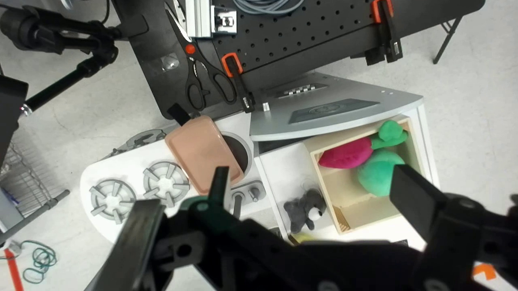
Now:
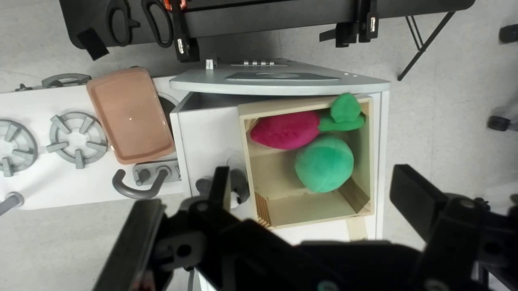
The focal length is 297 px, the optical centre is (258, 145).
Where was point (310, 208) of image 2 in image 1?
[377, 210]
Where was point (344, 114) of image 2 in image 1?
[389, 134]
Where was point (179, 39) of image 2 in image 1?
[243, 97]
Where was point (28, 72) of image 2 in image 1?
[106, 134]
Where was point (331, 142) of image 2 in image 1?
[384, 156]
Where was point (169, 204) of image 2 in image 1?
hidden
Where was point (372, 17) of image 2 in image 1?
[395, 43]
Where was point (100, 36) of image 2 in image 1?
[183, 107]
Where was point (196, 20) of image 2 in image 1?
[251, 78]
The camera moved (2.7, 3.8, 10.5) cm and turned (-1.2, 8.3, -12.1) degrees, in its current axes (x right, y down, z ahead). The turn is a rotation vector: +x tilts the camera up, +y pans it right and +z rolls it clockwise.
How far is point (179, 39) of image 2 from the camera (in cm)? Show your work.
Match in image 1: (243, 97)
Lens distortion: small
Corrected for the turn = (243, 97) rotated by (1.2, -8.3, 12.1) degrees = (211, 83)
Parallax in y = 83 - 39 = 44 px
Pixels from centre = 83 - 145 = -62 px
Depth = (focal length × move down - pixels from centre × move ahead) / parallax = (297 × 3.8 - (-62) × 10.5) / 44 = (1128.6 - (-651)) / 44 = 1779.6 / 44 = 40.4 cm
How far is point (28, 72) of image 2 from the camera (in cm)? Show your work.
Match in image 1: (106, 134)
Lens distortion: small
Corrected for the turn = (106, 134) rotated by (1.2, -8.3, 12.1) degrees = (54, 87)
Parallax in x = 54 - 28 = 26 px
Pixels from centre = 54 - 258 = -204 px
Depth = (focal length × move right - pixels from centre × move ahead) / parallax = (297 × 2.7 - (-204) × 10.5) / 26 = (801.9 - (-2142)) / 26 = 2943.9 / 26 = 113.2 cm
